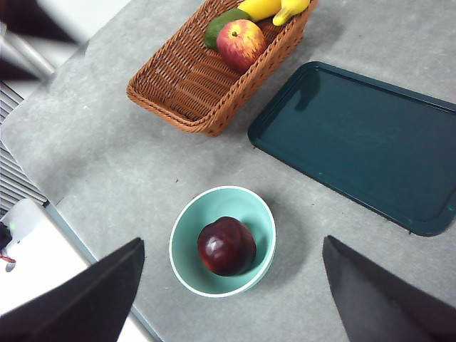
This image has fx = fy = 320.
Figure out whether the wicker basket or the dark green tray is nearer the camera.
dark green tray
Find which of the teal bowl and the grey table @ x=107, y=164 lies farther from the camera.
grey table
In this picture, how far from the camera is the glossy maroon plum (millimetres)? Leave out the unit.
312
